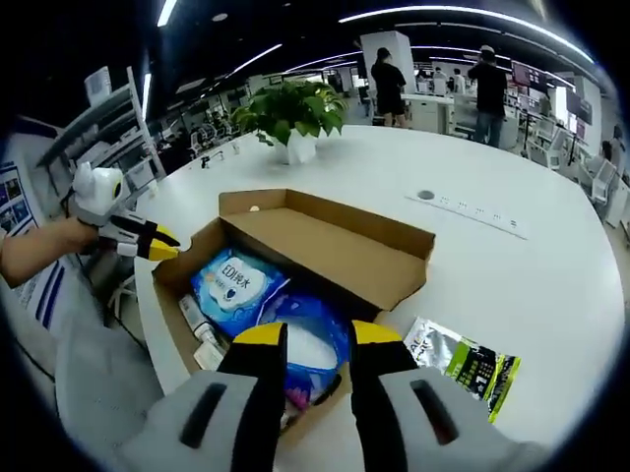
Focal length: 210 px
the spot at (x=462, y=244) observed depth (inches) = 11
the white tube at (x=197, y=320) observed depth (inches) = 9
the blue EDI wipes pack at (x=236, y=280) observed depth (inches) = 10
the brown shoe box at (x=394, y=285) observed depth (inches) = 7
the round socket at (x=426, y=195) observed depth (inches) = 16
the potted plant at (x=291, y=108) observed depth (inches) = 21
